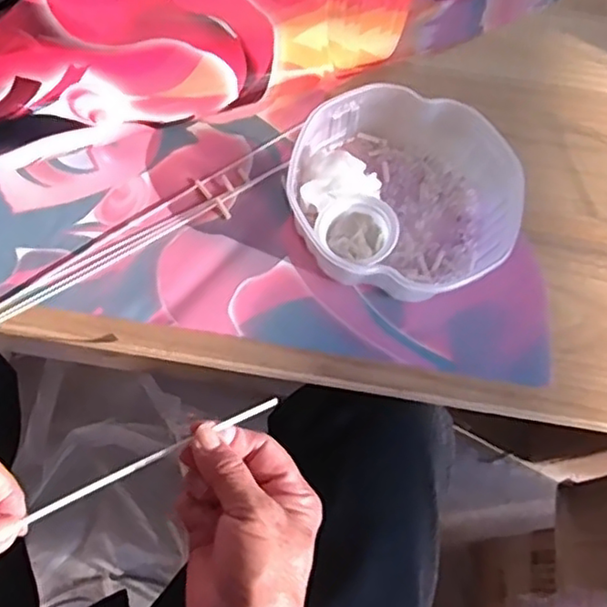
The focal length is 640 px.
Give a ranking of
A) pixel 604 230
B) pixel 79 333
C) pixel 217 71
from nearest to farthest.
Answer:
1. pixel 79 333
2. pixel 217 71
3. pixel 604 230

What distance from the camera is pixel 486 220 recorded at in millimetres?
476

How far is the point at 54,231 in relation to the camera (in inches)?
17.04

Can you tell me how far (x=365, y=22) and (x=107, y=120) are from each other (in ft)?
0.715

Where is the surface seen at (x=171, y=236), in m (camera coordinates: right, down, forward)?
(-0.094, -0.048, 0.445)

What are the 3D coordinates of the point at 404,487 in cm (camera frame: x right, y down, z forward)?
(6.5, 12.0, 42.8)

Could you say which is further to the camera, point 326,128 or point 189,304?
point 326,128

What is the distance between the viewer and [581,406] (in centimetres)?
44.4

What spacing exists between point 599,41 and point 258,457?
478 millimetres

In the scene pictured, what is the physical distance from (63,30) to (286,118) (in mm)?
177

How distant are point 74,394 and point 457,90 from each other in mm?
654

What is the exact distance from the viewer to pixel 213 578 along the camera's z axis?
1.030ft

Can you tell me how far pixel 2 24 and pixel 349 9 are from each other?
10.27 inches

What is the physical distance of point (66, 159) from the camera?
17.63 inches

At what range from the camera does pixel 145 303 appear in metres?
0.423

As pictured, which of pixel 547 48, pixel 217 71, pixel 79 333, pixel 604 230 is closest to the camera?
pixel 79 333

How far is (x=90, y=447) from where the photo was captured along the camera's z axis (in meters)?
0.851

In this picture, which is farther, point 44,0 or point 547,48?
point 547,48

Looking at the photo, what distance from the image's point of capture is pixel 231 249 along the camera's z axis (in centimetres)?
44.8

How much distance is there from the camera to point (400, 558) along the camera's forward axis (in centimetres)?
40.8

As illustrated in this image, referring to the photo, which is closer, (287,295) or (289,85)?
(287,295)

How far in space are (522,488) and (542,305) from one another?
577mm

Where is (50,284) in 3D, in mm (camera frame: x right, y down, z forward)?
(-172, -13, 419)
